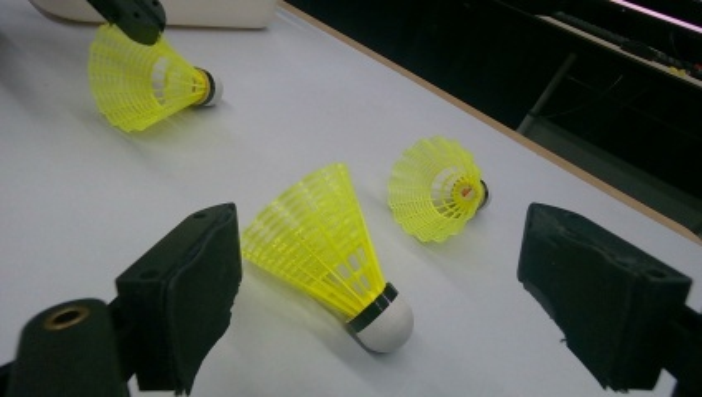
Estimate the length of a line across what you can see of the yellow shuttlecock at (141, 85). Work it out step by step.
True size ≈ 6.0 cm
Endpoints: (112, 123), (171, 48)
Size in the image = √((171 - 112)² + (123 - 48)²) = 95 px
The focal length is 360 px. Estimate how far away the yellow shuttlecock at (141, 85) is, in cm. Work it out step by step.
Depth = focal length · true size / size in the image = 360 · 6.0 / 95 = 22.7 cm
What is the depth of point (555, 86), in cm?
145.0
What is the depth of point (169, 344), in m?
0.061
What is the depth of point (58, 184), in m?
0.179
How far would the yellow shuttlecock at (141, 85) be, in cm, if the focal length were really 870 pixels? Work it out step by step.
Depth = focal length · true size / size in the image = 870 · 6.0 / 95 = 54.9 cm
